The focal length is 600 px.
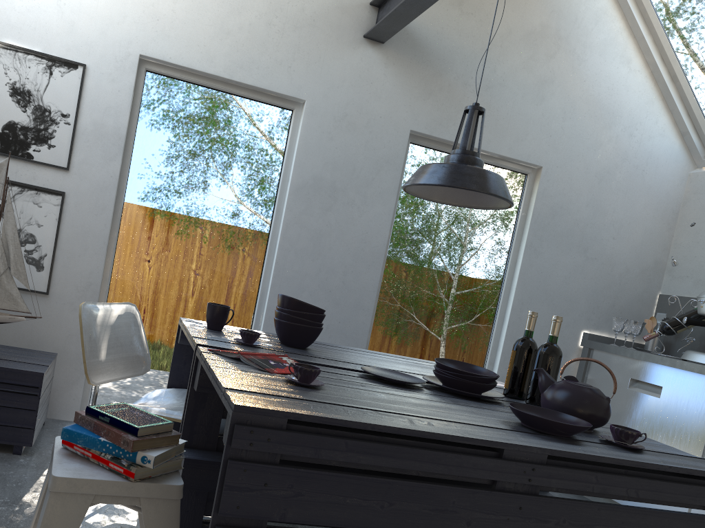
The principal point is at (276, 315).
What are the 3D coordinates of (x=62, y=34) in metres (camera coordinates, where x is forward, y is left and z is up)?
(3.25, 1.14, 1.52)

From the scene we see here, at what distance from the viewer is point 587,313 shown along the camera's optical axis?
13.9ft

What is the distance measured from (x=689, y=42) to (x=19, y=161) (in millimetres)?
4207

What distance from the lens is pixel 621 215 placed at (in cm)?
420

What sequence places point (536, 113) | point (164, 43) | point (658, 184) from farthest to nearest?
point (658, 184) > point (536, 113) > point (164, 43)

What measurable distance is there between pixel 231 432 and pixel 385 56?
3091 mm

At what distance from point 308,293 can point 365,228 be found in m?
0.55

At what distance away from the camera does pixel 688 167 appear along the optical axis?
4.28 metres

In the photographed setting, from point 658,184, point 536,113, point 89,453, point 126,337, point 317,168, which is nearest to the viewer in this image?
point 89,453

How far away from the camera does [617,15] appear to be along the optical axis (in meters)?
4.01

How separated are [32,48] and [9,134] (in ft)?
1.56

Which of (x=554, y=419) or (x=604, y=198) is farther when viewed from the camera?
(x=604, y=198)

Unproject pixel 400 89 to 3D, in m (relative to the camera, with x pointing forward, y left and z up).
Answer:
(3.72, -0.77, 1.40)

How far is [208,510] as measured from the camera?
2121mm

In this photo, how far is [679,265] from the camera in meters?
4.24

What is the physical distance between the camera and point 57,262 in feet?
11.1

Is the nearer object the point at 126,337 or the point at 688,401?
the point at 126,337

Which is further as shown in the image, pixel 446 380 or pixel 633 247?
pixel 633 247

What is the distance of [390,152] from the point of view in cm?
376

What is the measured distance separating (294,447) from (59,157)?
2.59m

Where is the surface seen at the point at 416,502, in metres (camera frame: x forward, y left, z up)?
(1.43, -0.33, -0.45)

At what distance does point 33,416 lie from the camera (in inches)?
112

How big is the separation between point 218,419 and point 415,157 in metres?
2.52
